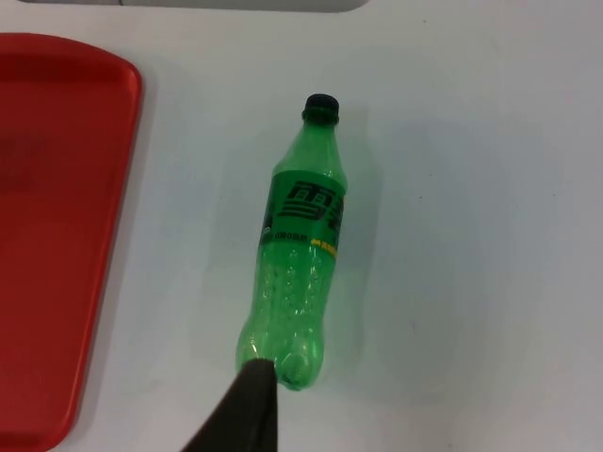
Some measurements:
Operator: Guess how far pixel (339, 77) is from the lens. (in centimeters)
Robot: Approximately 54.1 cm.
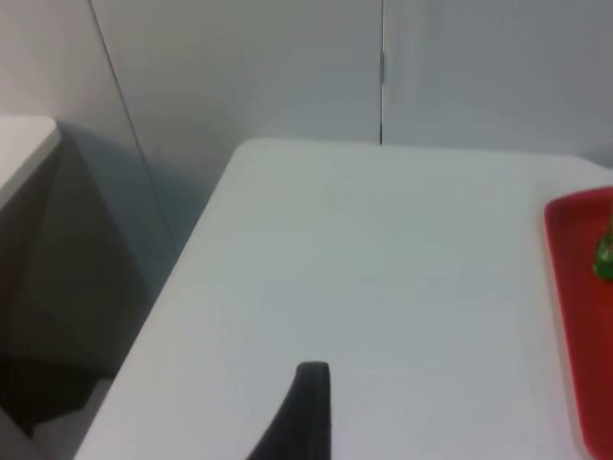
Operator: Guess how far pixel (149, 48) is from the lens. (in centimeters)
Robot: Approximately 81.5 cm.
